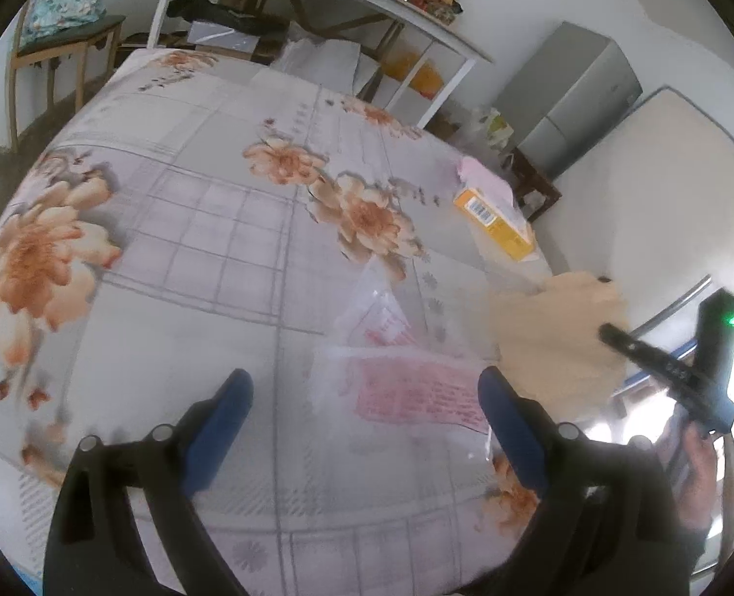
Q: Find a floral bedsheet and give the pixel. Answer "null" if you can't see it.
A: column 195, row 255
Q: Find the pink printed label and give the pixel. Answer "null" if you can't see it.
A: column 414, row 395
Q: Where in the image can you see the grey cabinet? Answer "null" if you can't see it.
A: column 574, row 93
